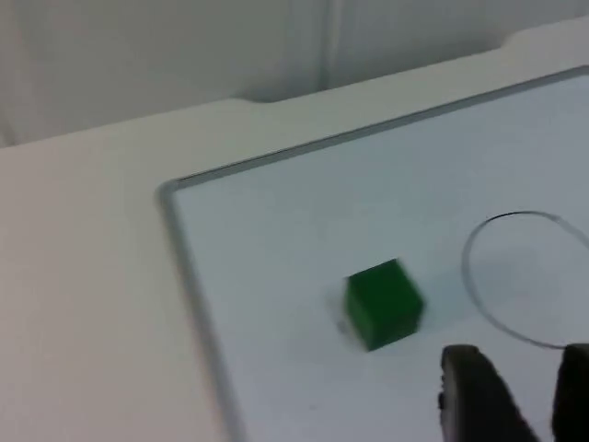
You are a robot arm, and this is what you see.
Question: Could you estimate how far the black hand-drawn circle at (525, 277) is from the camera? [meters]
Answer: 0.530 meters.

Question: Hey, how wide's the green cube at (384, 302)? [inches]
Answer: 2.5 inches.

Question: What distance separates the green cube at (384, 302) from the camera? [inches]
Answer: 17.9 inches.

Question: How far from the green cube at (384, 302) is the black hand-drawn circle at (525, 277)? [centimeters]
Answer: 16.1 centimeters.

